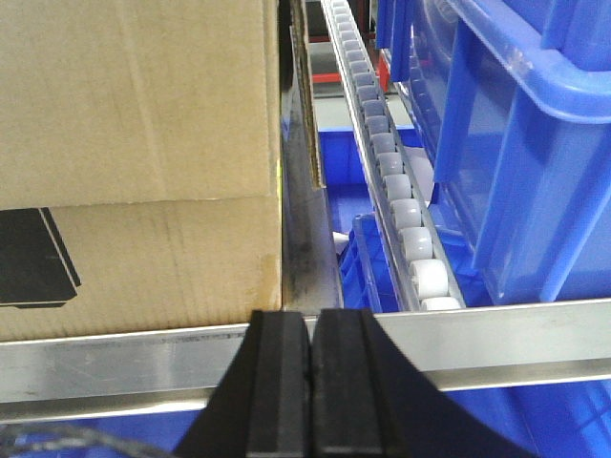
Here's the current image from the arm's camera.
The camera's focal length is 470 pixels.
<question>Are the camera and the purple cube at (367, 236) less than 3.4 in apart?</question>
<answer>purple cube not found</answer>
<question>From this vantage point, how far off is the box at (134, 162)?</question>
<answer>8.0 in</answer>
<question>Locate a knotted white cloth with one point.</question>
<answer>not in this picture</answer>
<question>Point to a rail, then give the depth in inches.</question>
<answer>(496, 339), 13.0 in</answer>
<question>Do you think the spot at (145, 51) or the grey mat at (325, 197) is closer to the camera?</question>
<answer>no grey mat visible</answer>
